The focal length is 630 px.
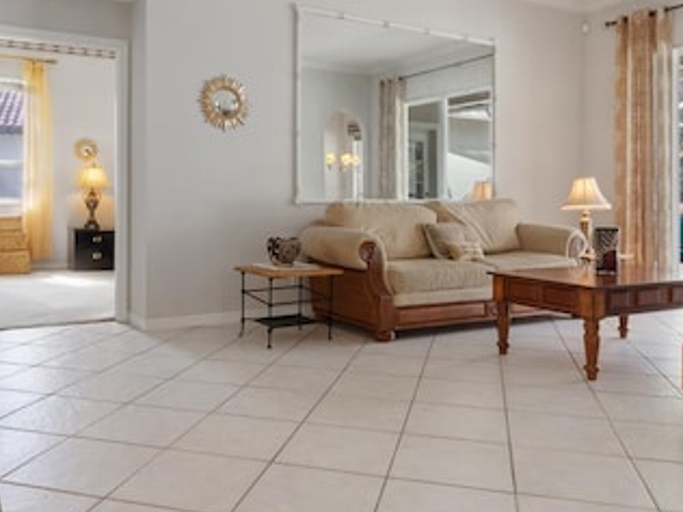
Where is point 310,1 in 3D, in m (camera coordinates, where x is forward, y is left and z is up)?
(4.94, 0.26, 2.07)

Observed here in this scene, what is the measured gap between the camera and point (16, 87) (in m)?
8.08

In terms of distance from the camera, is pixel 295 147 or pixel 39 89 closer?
pixel 295 147

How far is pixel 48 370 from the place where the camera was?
11.3ft

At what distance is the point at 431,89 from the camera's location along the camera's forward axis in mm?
5759

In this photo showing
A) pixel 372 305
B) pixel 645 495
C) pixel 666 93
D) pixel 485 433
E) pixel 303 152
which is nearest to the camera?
pixel 645 495

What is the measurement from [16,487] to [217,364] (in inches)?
62.7

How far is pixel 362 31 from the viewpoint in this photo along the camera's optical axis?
525 cm

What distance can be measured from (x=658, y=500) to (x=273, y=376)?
1845 millimetres

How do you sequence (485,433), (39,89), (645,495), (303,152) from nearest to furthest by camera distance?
(645,495)
(485,433)
(303,152)
(39,89)

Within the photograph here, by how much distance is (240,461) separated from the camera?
2.28m

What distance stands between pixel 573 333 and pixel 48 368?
348cm

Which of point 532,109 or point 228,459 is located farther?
point 532,109

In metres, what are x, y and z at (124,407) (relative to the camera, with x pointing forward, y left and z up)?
(2.84, 0.99, -0.68)

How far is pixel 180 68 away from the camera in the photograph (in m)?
4.40

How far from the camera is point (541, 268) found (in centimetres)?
431

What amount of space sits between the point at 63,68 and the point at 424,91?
5.41m

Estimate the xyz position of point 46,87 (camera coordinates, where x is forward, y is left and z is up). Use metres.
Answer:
(8.14, 4.04, 2.30)

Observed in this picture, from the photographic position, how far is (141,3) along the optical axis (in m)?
4.32

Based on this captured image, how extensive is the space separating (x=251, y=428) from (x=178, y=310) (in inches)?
84.0

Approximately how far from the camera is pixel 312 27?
497cm

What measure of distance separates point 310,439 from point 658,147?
5014 mm
